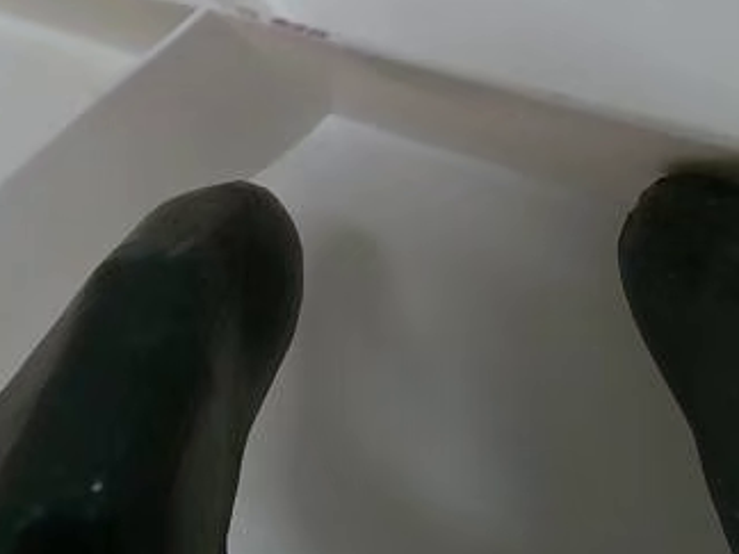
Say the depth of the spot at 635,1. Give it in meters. 0.110
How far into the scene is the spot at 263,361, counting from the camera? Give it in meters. 0.092
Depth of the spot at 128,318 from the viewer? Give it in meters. 0.067
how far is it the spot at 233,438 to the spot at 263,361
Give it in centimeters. 1.5
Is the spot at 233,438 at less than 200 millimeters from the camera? yes
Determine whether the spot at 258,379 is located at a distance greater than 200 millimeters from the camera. no
